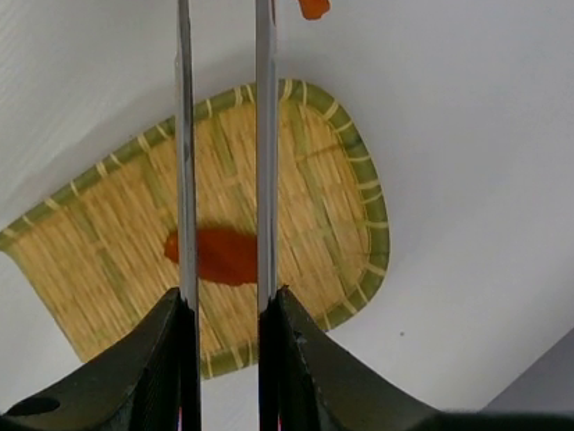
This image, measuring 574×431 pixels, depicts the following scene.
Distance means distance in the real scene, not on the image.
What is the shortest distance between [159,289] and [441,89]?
0.22 meters

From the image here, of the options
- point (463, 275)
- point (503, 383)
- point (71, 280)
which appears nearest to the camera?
point (71, 280)

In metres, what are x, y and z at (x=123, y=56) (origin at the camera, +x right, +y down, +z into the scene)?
(-0.090, -0.088, 0.294)

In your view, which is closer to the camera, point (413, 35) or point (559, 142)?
point (413, 35)

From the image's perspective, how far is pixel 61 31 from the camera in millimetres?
281

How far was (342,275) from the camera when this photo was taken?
1.160 ft

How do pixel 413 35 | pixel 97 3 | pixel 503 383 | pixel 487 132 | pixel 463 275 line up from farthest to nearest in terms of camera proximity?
pixel 503 383 → pixel 463 275 → pixel 487 132 → pixel 413 35 → pixel 97 3

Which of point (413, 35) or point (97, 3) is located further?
point (413, 35)

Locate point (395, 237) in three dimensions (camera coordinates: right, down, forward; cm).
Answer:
(7.4, 1.5, 38.3)

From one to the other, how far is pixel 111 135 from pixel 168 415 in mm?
239

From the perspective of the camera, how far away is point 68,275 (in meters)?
0.30

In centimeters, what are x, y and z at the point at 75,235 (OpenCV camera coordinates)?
(-11.9, 1.1, 29.8)

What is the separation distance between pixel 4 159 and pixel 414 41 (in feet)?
0.82

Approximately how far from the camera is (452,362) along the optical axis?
0.44 m

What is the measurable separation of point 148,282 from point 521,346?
1.013 ft

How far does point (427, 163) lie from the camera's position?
0.37m

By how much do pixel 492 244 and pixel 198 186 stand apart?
22.3cm

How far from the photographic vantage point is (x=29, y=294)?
0.32 meters

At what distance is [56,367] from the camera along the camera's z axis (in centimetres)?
34.4

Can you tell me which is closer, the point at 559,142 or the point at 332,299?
the point at 332,299

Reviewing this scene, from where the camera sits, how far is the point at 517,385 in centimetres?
46.8

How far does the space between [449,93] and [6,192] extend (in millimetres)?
278

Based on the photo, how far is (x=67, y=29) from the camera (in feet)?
0.92
